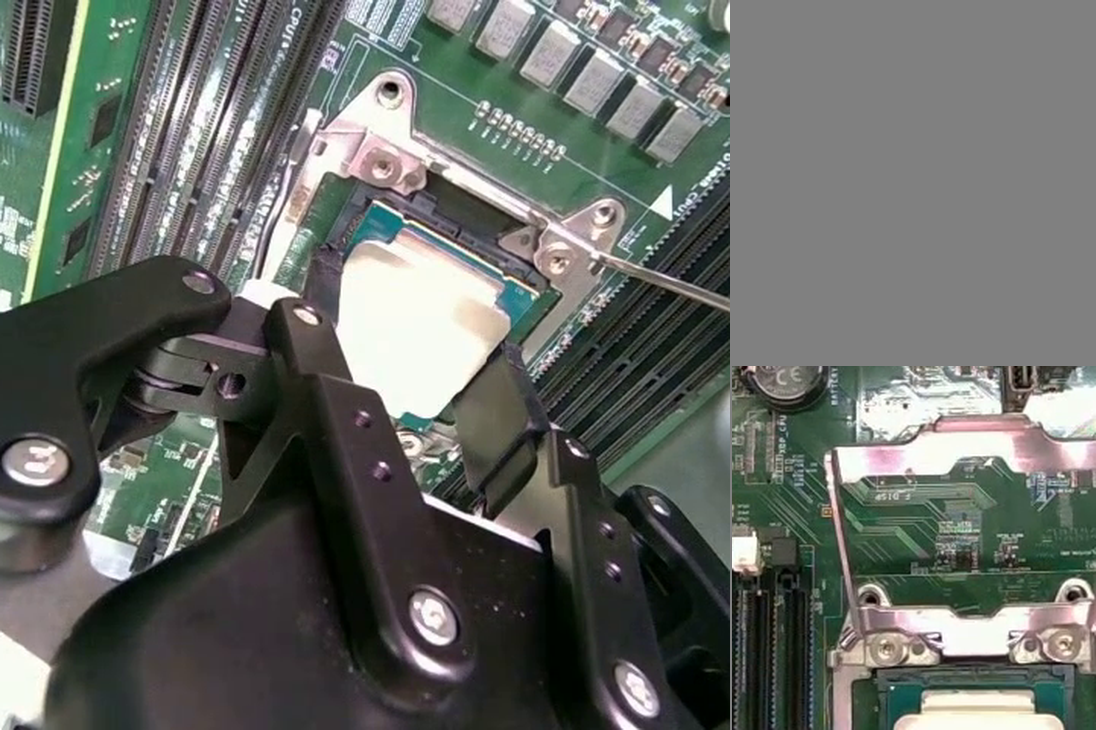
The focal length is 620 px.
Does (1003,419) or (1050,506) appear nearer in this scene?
(1003,419)

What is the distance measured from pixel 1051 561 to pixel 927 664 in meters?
0.044

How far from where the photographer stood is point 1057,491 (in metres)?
0.171

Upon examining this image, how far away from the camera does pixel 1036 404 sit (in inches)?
6.81

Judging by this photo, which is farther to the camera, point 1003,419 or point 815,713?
point 815,713

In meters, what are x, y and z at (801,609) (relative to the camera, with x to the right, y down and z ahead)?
(-0.030, 0.016, 0.168)

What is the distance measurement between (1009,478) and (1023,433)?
0.190 feet

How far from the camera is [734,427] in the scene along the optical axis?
6.94 inches

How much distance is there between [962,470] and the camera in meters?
0.172

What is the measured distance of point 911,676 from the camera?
0.161 metres

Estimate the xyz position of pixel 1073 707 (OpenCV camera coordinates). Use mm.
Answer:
(41, 41, 159)

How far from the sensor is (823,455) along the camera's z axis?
17.5cm

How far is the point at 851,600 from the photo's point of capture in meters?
0.167

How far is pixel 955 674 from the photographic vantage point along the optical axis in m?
0.161

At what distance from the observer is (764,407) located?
17.7cm

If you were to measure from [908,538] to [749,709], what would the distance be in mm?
62

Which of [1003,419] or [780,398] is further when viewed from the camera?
[780,398]

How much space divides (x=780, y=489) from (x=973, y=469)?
0.055 m

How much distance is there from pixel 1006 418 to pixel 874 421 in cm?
7.0

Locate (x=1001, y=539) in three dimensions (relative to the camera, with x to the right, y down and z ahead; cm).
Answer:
(2.4, -0.2, 17.0)

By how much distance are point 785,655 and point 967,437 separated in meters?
0.084
